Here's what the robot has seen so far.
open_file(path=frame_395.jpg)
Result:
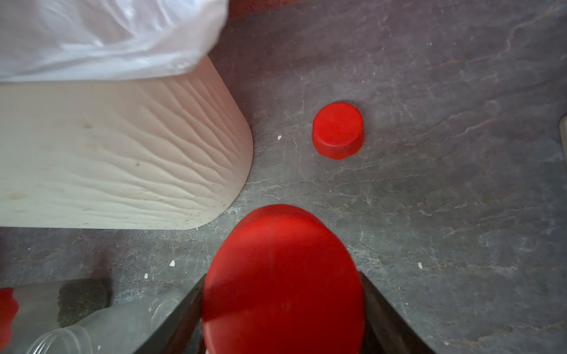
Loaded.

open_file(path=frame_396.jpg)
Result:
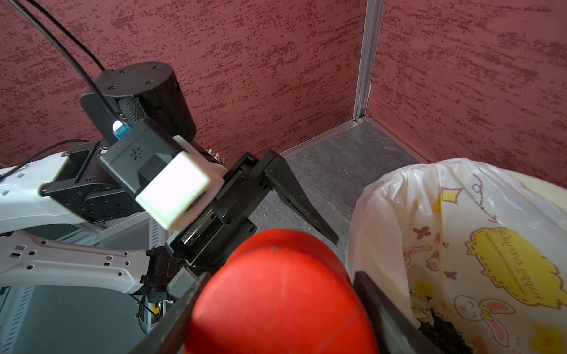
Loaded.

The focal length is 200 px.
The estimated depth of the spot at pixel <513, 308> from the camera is 253 mm.
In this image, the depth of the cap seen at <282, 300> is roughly 64 mm.
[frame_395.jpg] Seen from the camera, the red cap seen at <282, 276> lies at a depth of 79 mm.
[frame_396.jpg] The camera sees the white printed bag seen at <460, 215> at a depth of 241 mm.
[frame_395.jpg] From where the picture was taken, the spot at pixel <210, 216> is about 282 mm away.
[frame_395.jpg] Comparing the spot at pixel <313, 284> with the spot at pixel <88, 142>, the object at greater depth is the spot at pixel <88, 142>.
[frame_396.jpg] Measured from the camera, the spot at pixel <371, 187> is 298 mm away.
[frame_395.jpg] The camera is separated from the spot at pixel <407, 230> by 228 mm.
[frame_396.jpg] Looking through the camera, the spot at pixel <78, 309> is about 513 mm away.
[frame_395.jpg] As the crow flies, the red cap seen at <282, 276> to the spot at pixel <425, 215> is 223 mm.
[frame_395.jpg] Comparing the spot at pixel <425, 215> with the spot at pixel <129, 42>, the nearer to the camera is the spot at pixel <129, 42>.
